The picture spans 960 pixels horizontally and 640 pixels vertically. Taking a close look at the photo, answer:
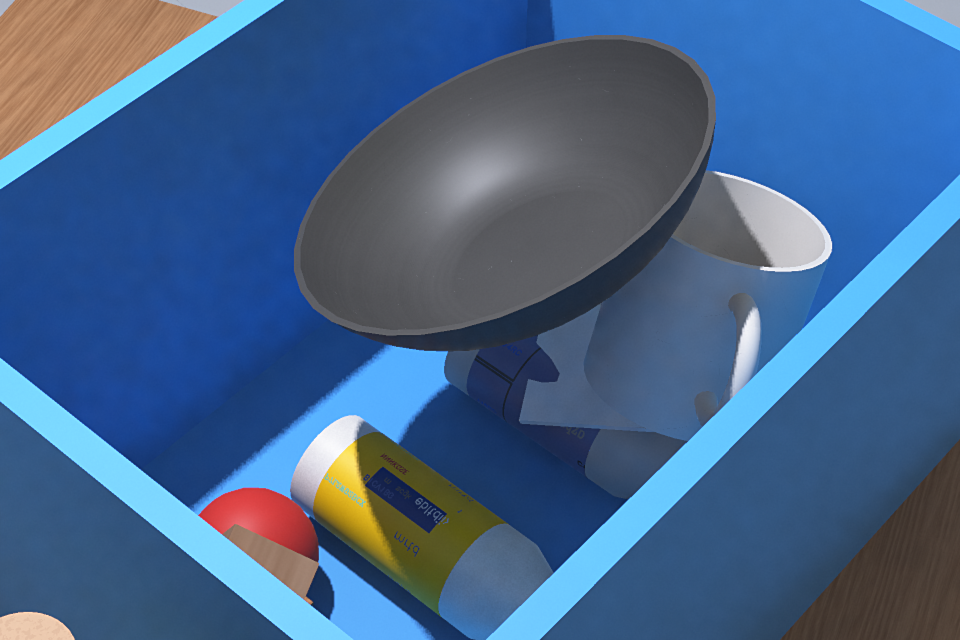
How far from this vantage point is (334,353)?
3.115 ft

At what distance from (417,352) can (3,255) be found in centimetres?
26.6

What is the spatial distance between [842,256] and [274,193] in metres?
0.277

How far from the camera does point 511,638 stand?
588 mm

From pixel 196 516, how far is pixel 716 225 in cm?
31.4

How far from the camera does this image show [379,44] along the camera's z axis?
87.0cm

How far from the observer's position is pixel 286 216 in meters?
0.884

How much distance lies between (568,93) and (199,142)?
163mm

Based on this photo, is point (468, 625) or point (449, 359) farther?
point (449, 359)

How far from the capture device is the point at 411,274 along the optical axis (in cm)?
79.5

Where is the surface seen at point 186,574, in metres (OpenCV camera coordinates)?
(-0.098, 0.085, 0.621)

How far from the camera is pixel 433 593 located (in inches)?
32.13

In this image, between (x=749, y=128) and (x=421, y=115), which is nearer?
(x=421, y=115)

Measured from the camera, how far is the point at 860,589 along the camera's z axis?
2.824 ft

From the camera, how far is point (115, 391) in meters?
0.850

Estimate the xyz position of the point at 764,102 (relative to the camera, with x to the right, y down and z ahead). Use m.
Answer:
(0.135, -0.103, 0.877)

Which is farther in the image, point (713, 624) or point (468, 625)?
point (468, 625)
